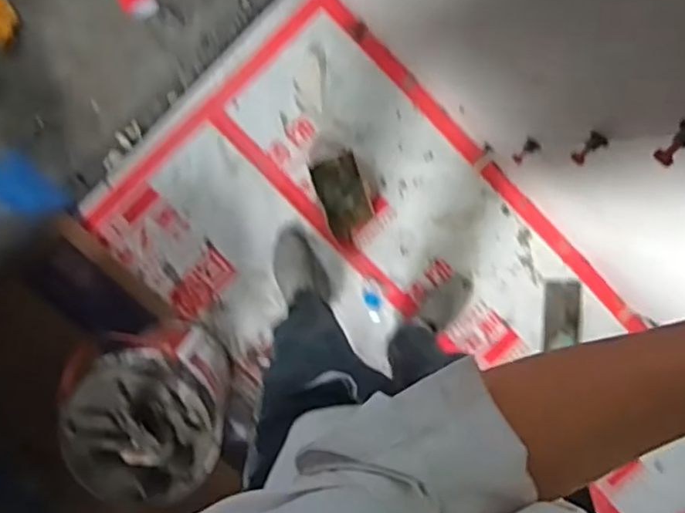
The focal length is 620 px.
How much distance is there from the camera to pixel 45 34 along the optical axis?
5.170 ft

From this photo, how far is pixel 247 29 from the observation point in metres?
1.57

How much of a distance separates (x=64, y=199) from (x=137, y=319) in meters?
0.39

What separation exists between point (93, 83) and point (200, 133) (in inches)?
12.31

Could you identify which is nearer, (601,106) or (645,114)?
(645,114)

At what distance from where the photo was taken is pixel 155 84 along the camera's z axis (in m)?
1.60

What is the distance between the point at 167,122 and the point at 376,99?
20.89 inches

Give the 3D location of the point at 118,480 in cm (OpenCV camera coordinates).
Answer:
(-49.1, 49.2, 137.3)

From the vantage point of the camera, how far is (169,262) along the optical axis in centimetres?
162.0

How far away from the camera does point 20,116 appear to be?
1.58 m

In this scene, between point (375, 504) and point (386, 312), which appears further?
point (386, 312)

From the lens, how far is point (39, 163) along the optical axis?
63.01 inches

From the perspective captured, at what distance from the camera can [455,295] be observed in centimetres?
162.0

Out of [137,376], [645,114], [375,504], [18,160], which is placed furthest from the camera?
[18,160]

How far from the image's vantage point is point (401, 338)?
147.6cm

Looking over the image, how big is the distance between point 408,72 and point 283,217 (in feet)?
1.60

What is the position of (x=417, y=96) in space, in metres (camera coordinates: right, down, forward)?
(0.191, -0.407, 1.572)

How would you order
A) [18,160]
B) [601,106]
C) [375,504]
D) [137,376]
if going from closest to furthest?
[375,504]
[601,106]
[137,376]
[18,160]

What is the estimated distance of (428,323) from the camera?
1.62 m

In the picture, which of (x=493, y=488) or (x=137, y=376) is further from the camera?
(x=137, y=376)

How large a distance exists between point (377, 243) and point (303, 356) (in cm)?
77.7

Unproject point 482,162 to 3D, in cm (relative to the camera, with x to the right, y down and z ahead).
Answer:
(35.6, -24.0, 157.7)

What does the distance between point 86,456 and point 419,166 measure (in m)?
1.03
